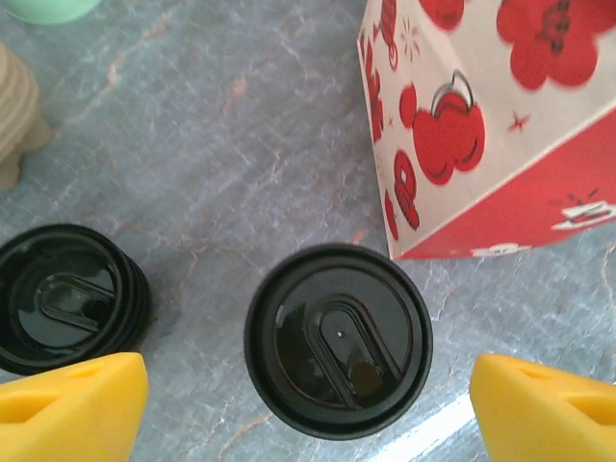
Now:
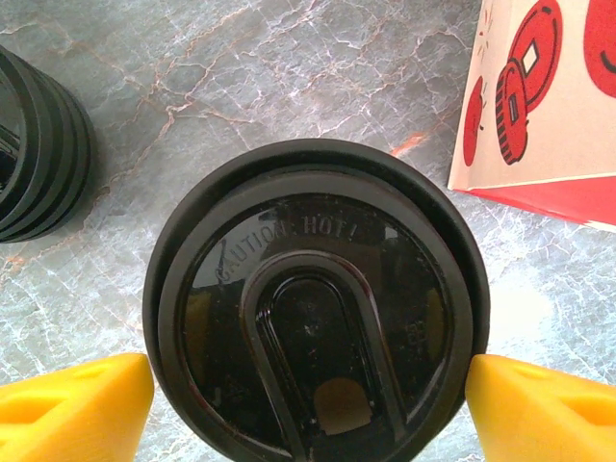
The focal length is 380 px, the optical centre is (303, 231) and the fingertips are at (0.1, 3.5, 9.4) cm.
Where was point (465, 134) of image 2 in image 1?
[389, 222]
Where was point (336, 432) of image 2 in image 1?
[366, 394]
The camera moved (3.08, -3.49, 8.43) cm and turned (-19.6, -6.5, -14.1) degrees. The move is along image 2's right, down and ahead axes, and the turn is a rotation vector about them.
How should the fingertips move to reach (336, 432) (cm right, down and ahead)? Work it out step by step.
In image 1: (366, 394)
Lens distortion: small
Corrected for the turn = (366, 394) rotated by (19.6, 6.5, 14.1) degrees = (380, 272)
Parallax in y = 272 − 432 = -160 px
Pixels from centre = 272 − 231 = 41 px
Depth = (focal length × move down − pixels from centre × move ahead) ÷ parallax = (380 × (-3.49) − 41 × 8.43) ÷ (-160) = (-1326.2 − 345.63) ÷ (-160) = -1671.83 ÷ (-160) = 10.4 cm
Right of the camera = (x − centre x) × depth ÷ focal length = (336 − 303) × 10.4 ÷ 380 = 0.9 cm
Down from the camera = (y − centre y) × depth ÷ focal length = (432 − 231) × 10.4 ÷ 380 = 5.5 cm
Offset = (right, down, depth) − fingertips = (0.9, 5.5, 10.4) − (0.1, 3.5, 9.4) = (0.8, 2.0, 1.0) cm
Between the fingers? no
